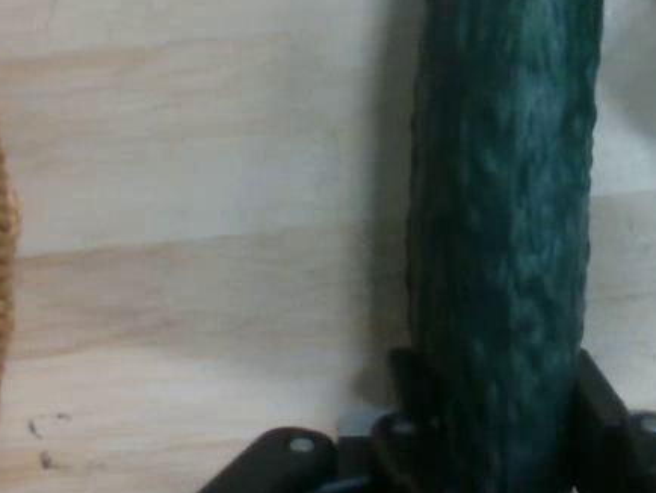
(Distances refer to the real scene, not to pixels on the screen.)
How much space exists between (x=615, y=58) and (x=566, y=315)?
3.30 inches

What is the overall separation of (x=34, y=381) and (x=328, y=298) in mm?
71

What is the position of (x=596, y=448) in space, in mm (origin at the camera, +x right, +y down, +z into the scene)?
(43, 32, 148)

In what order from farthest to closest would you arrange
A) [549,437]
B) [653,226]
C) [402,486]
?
[653,226] → [549,437] → [402,486]

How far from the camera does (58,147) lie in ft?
0.716

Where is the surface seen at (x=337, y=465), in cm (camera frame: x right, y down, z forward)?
(0.1, 3.3, 13.7)

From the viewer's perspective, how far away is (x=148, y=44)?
219 mm

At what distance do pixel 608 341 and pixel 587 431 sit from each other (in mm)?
64

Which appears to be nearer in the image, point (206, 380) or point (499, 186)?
point (499, 186)

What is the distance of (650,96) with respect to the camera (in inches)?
8.49

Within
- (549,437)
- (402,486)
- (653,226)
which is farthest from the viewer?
(653,226)

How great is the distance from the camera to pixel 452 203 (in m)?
0.164

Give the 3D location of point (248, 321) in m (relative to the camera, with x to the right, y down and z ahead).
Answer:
(-0.019, 0.018, 0.215)

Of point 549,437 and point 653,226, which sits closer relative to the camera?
point 549,437

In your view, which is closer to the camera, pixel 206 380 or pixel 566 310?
pixel 566 310

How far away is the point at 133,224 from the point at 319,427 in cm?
6.5

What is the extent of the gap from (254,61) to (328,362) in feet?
0.242

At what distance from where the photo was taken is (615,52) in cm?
21.6

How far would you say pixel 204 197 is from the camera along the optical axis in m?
0.217

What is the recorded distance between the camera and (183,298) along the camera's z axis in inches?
8.49

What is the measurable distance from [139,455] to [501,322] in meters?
0.099

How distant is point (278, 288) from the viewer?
215 mm

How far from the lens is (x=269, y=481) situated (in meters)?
0.123
